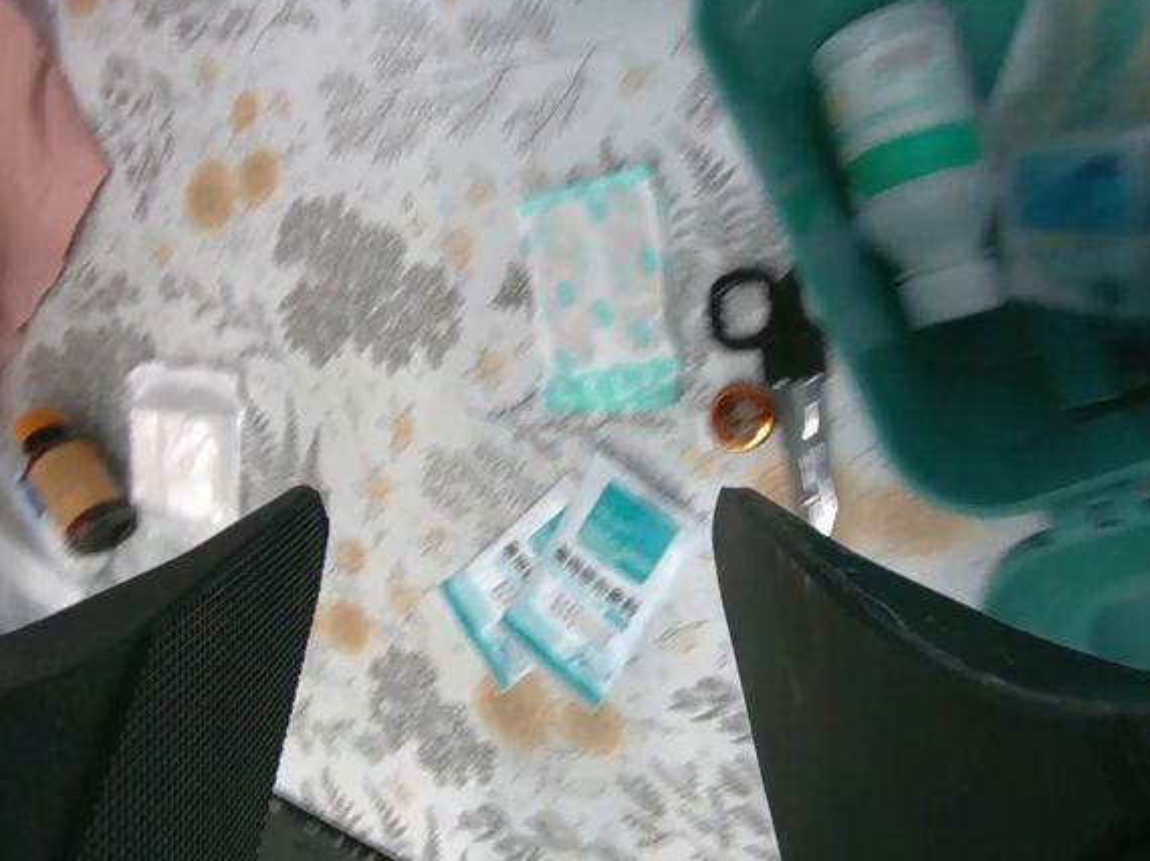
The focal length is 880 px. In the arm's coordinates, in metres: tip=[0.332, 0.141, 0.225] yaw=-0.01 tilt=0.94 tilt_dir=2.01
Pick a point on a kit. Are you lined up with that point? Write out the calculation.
Kit: at (872, 408)
Where the gripper would land if lowered straight down: (812, 406)
Error right in the image ≈ 0.042 m
Error up in the image ≈ 0.009 m
Image right, in the arm's axes = (cos(yaw), sin(yaw)) = (cos(-0.01), sin(-0.01)) = (1.000, -0.010)
Image up, in the arm's axes = (-sin(yaw), cos(yaw)) = (0.010, 1.000)
Move = error right · image right + error up · image up = 0.042 · (1.000, -0.010) + 0.009 · (0.010, 1.000) = (0.042, 0.009) m
Target = tip + move = (0.332, 0.141) + (0.042, 0.009) = (0.374, 0.150) m
Length of the move = √(0.042² + 0.009²) = 0.043 m
Lined up (within 0.02 m)? 0.043 ≥ 0.02, so no
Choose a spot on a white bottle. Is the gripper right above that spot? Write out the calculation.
White bottle: at (908, 144)
Where the gripper would land if lowered straight down: (812, 406)
Error right in the image ≈ 0.038 m
Error up in the image ≈ 0.086 m
Image right, in the arm's axes = (cos(yaw), sin(yaw)) = (cos(-0.01), sin(-0.01)) = (1.000, -0.010)
Image up, in the arm's axes = (-sin(yaw), cos(yaw)) = (0.010, 1.000)
Move = error right · image right + error up · image up = 0.038 · (1.000, -0.010) + 0.086 · (0.010, 1.000) = (0.039, 0.086) m
Target = tip + move = (0.332, 0.141) + (0.039, 0.086) = (0.371, 0.227) m
Length of the move = √(0.039² + 0.086²) = 0.094 m
Lined up (within 0.02 m)? 0.094 ≥ 0.02, so no
